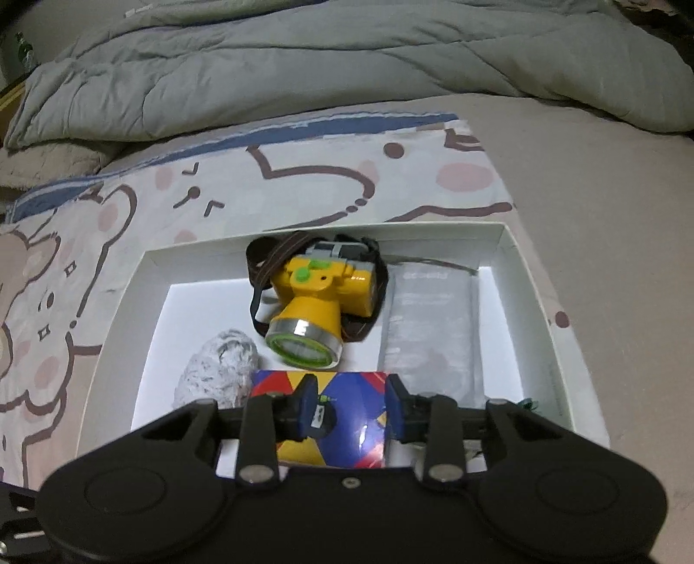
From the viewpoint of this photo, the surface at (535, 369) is 7 in away.
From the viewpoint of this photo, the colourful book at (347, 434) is 7 in away.
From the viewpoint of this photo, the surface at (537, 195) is 13 in away.
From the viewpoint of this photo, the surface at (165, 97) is 17 in away.
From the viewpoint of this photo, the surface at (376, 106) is 18 in away.
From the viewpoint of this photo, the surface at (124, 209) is 14 in away.
